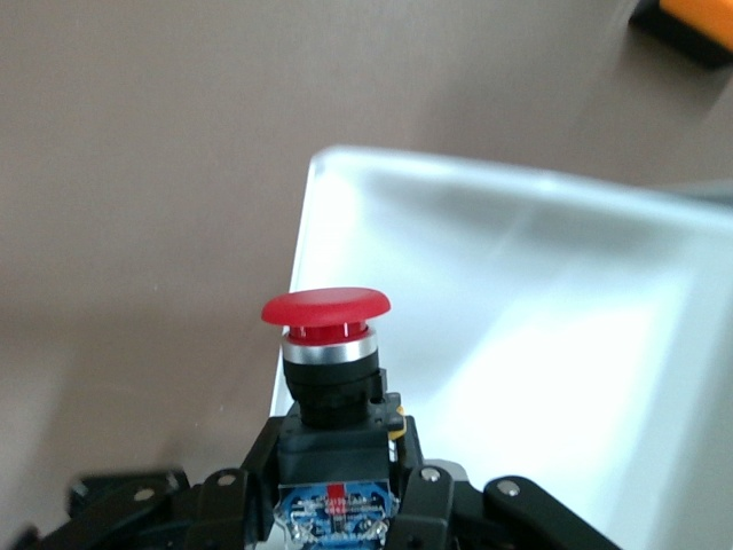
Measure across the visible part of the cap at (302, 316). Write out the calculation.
Physical size ~ 3.4 cm
Edge pixels: (261, 316), (375, 316)
Size in pixels = 375 - 261 = 114 px
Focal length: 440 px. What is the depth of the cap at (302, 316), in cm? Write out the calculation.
Distance = focal length * physical size / size in pixels = 440 * 3.4 / 114 = 13.1 cm
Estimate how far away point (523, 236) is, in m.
0.302
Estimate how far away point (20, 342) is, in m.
0.341
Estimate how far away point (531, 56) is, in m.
0.316
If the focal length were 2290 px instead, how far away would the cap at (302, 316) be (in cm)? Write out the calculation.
Distance = focal length * physical size / size in pixels = 2290 * 3.4 / 114 = 68.3 cm
